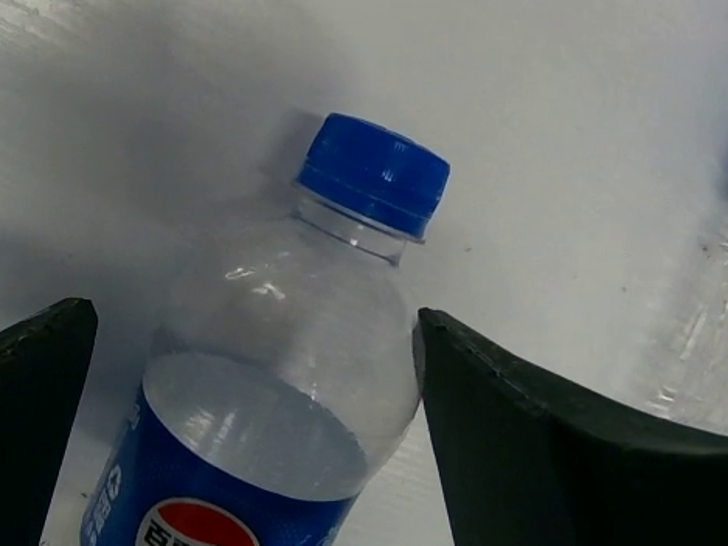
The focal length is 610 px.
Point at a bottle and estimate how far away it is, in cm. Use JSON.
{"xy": [280, 397], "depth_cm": 12.4}
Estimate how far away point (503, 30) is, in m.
0.16
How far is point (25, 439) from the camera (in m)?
0.11
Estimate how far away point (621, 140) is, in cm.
18.2
